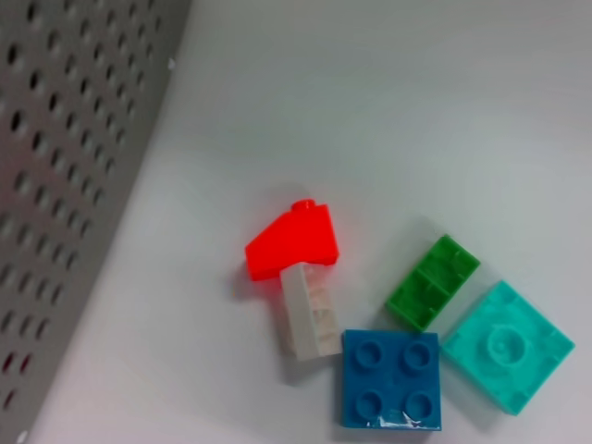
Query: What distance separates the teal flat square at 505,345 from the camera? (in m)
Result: about 0.186 m
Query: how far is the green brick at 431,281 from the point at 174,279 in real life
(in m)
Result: about 0.089 m
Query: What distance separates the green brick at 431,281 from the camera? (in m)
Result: about 0.189 m
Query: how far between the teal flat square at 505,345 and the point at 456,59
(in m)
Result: about 0.111 m
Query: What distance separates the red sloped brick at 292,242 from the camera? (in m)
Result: about 0.191 m
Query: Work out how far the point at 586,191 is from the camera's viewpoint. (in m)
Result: about 0.210 m
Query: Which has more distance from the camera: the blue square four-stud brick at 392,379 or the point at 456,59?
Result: the point at 456,59
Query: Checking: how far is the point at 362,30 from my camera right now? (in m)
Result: about 0.226 m
